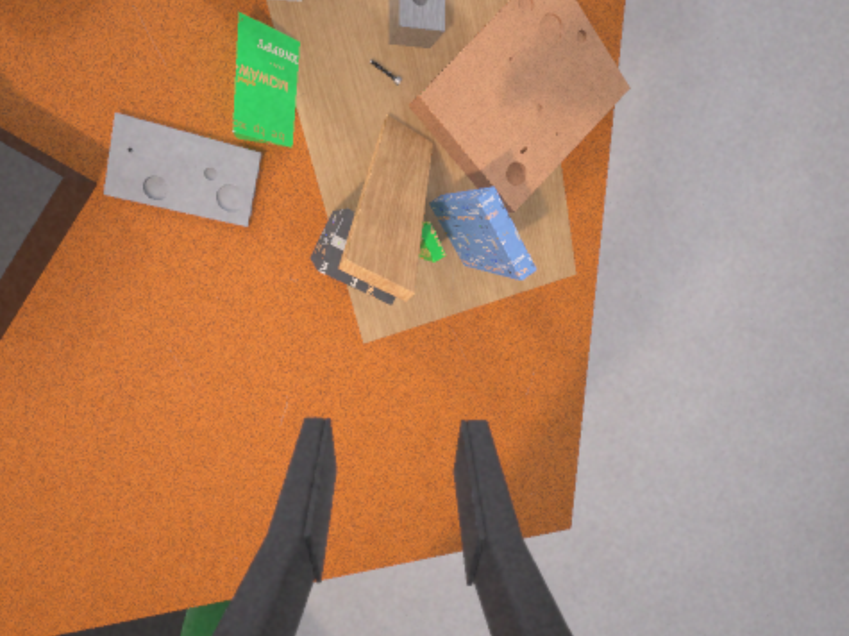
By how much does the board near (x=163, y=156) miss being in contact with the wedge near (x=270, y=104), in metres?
Roughly 0.009m

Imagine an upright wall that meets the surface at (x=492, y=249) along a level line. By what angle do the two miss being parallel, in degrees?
Roughly 0°

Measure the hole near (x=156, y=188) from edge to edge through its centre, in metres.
Roughly 0.024m

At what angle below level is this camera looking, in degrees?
Roughly 67°

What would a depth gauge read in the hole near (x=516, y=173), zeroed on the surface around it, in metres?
Roughly 0.011m

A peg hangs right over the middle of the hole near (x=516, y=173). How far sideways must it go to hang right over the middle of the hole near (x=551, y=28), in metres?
Roughly 0.163m

